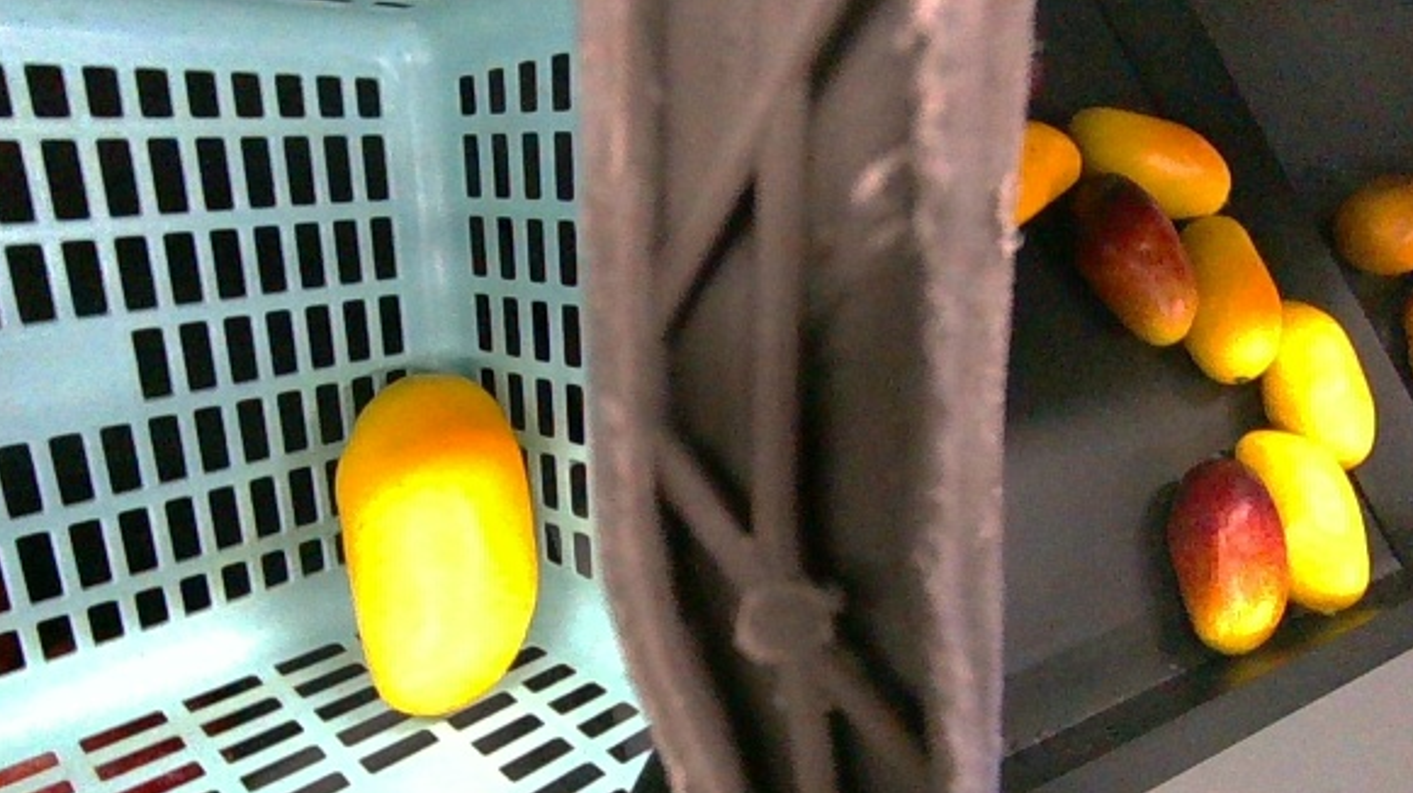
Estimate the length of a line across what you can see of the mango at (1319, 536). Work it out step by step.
True size ≈ 12.2 cm
Endpoints: (1278, 431), (1348, 607)
Size in pixels = √((1348 − 1278)² + (607 − 431)²) = 189 px
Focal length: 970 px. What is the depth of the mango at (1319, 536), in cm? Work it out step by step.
Distance from the camera = focal length × true size ÷ size in pixels = 970 × 12.2 ÷ 189 = 62.6 cm
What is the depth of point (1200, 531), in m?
0.60
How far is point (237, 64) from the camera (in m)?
0.28
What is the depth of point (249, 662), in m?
0.32
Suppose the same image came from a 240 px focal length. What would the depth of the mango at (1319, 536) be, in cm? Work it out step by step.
Distance from the camera = focal length × true size ÷ size in pixels = 240 × 12.2 ÷ 189 = 15.5 cm
